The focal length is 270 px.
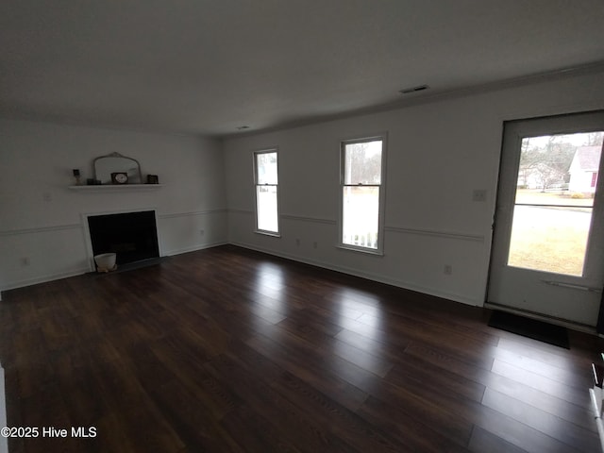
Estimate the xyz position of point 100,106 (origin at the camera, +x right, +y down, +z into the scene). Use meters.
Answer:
(-2.48, -1.48, 3.27)

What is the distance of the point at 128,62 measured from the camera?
6.93 feet

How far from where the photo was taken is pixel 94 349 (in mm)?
2402

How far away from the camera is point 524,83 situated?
2.59 metres

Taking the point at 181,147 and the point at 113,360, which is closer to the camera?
the point at 113,360

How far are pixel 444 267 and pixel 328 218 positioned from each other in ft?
6.08

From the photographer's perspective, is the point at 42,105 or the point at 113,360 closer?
the point at 113,360

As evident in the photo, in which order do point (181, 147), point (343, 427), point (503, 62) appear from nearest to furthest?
point (343, 427) < point (503, 62) < point (181, 147)

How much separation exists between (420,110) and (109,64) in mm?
3203

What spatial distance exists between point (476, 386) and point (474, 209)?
6.17 ft

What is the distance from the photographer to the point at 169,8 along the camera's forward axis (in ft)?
4.80

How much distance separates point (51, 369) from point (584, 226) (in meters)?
4.87

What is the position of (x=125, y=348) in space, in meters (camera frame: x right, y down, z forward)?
(-1.59, 1.11, 2.41)

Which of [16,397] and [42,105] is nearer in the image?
[16,397]

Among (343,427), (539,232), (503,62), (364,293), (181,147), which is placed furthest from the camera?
(181,147)

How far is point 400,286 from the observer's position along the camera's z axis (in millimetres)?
3693

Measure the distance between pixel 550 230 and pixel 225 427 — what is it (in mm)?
3375

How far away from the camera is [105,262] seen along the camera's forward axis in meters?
4.44

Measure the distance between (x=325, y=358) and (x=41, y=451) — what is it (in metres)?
1.82

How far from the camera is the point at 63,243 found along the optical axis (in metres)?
4.27

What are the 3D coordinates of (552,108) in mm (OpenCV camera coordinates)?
(2350, -1111, 2494)

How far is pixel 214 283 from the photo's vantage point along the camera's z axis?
12.8ft

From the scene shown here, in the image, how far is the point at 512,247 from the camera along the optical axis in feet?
9.53
